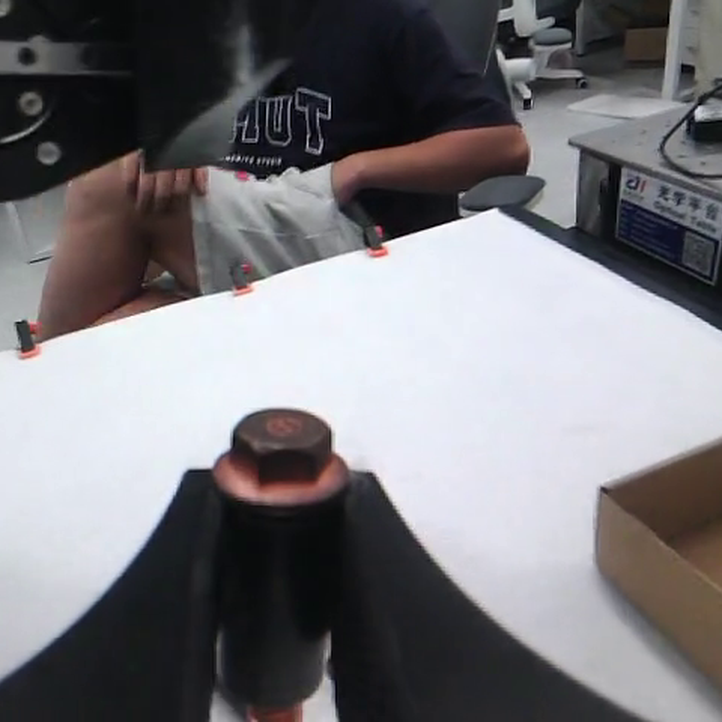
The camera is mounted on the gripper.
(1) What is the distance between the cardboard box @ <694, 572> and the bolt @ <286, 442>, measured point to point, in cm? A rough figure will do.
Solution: 25 cm.
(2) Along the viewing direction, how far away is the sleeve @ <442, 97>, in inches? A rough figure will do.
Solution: 36 in.
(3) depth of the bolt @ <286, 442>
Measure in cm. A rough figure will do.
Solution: 10 cm.
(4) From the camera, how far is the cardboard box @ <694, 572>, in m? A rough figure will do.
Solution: 0.29 m.
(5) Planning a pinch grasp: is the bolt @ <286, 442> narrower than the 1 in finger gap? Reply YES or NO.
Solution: YES.
